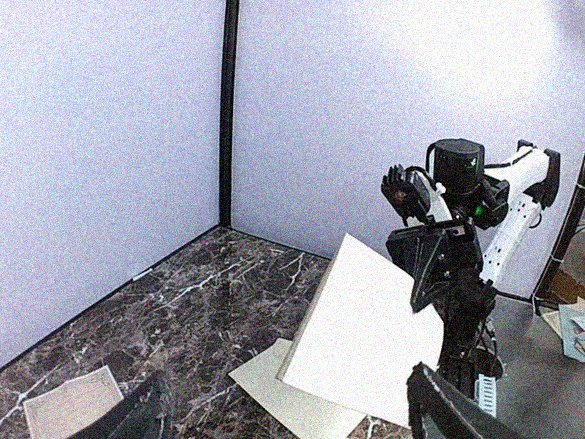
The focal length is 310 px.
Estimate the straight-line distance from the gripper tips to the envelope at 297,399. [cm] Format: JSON {"answer_cm": 43.6}
